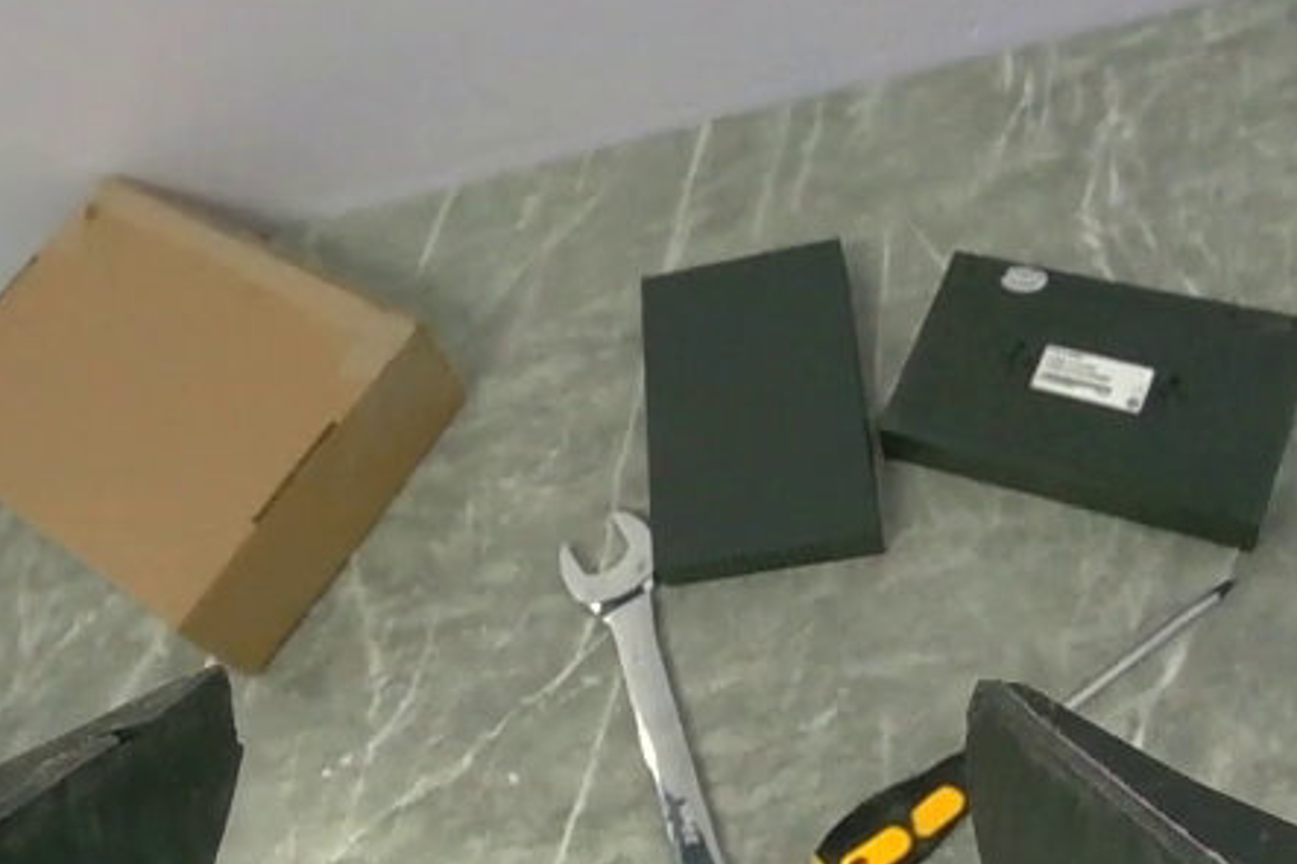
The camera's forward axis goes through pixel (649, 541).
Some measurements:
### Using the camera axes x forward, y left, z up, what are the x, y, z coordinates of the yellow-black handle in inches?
[18.8, -3.8, -4.1]

